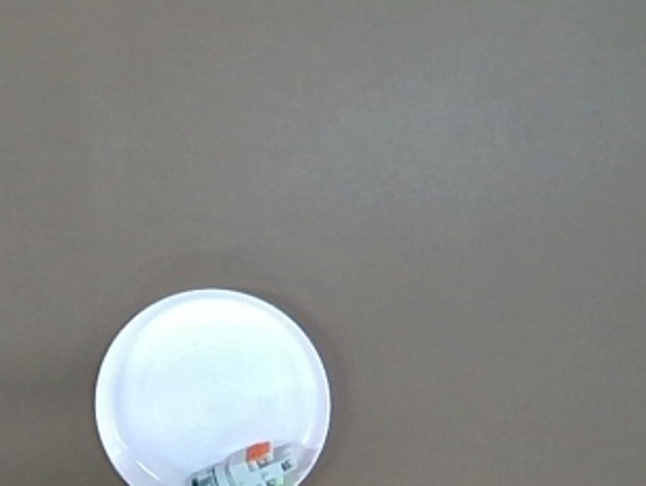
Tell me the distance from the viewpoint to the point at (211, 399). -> 627 mm
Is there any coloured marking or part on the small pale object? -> Yes, it has a bright orange part.
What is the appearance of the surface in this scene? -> The surface is flat, plain and brownish-grey.
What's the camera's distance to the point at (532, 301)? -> 647 mm
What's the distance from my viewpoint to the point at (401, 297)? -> 641 mm
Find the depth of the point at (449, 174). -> 641 mm
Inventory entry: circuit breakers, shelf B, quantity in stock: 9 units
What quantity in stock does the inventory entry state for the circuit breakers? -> The entry states a quantity of 9 units.
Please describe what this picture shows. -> A round white plate rests on a plain brownish-grey surface, with a small pale object bearing an orange part near the lower edge of the plate.
